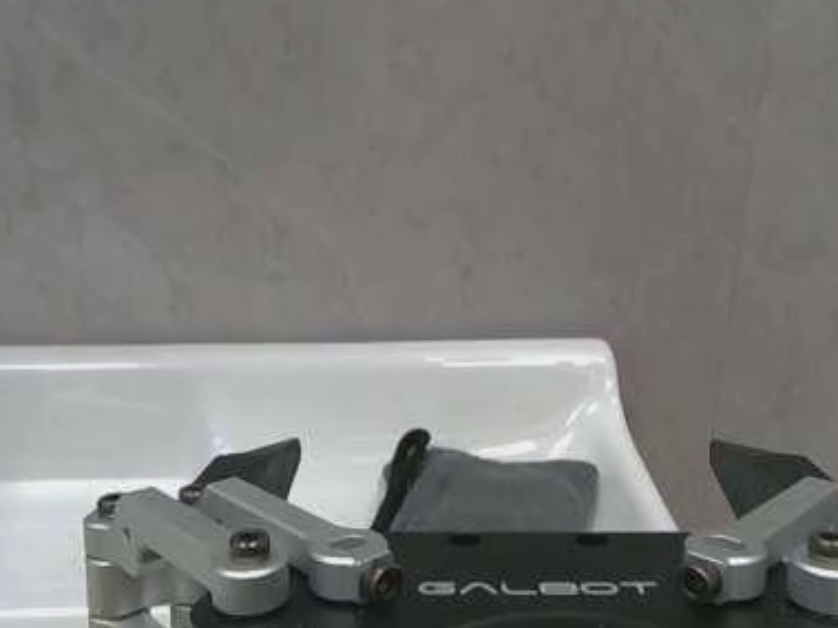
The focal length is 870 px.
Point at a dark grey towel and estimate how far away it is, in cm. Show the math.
Position in the image: (463, 494)
Endpoints: (409, 489), (595, 497)
Size in pixels = √((595 - 409)² + (497 - 489)²) = 186 px
Actual size ≈ 9.0 cm
Depth = focal length · actual size / size in pixels = 870 · 9.0 / 186 = 42.1 cm
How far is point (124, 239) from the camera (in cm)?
45.2
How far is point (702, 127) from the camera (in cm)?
47.3
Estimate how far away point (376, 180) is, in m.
0.46
